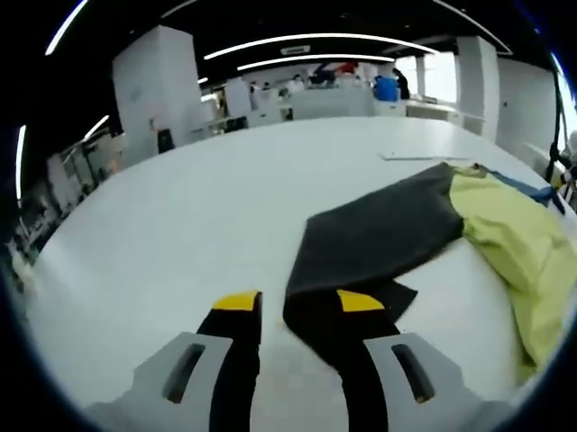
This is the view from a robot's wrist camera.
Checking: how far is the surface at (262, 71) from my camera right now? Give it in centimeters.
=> Around 484.1 centimeters.
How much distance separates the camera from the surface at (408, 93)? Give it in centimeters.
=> Around 331.4 centimeters.
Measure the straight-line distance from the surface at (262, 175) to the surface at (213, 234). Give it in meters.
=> Around 0.165 meters.
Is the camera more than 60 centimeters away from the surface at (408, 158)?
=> No.
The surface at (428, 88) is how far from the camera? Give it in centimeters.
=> Around 360.8 centimeters.
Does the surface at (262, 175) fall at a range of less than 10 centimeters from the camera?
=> No.
